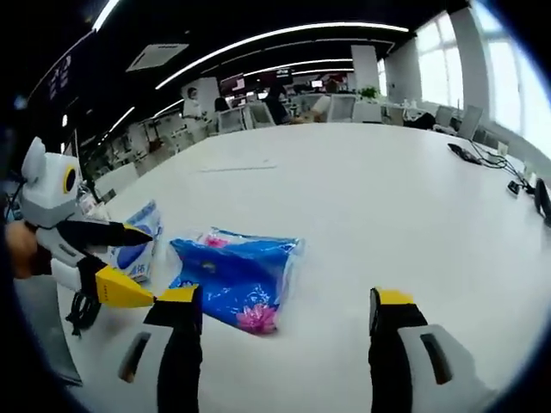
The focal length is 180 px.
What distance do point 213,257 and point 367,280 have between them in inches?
5.91

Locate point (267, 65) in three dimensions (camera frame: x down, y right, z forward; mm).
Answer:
(-4291, -483, 4140)

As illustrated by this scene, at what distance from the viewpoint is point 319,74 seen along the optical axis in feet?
14.309

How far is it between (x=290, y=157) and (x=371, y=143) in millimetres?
267

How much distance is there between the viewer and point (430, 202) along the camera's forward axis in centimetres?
22.1

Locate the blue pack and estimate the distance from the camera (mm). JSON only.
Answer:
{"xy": [237, 275], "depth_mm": 159}

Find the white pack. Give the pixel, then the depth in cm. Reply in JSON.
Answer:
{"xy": [143, 262], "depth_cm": 18.9}

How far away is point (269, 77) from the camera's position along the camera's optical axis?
2647mm

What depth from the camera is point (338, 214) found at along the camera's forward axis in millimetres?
239

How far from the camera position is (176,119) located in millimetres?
4258

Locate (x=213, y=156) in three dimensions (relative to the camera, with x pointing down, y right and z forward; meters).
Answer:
(-0.199, -0.257, 0.617)

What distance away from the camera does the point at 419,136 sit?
0.551 metres

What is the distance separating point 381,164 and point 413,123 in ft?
6.884

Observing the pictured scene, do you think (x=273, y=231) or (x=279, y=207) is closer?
(x=273, y=231)

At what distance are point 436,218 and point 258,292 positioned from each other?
251 millimetres

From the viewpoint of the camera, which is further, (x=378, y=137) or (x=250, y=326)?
(x=378, y=137)

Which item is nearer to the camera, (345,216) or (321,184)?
(345,216)

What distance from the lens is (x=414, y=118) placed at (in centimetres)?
163.5

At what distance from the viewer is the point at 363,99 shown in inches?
100.51
